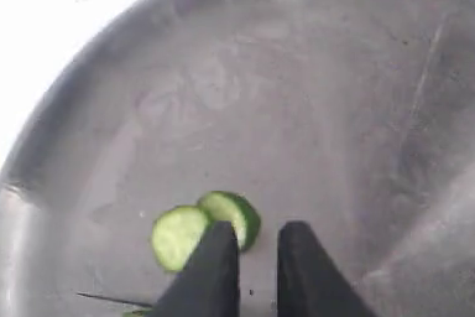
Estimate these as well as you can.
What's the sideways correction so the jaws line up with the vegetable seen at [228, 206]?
left by 9 mm
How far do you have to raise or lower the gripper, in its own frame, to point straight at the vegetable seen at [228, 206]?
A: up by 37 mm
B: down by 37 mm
B
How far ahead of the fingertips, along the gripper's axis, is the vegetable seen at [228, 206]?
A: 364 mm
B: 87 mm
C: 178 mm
B
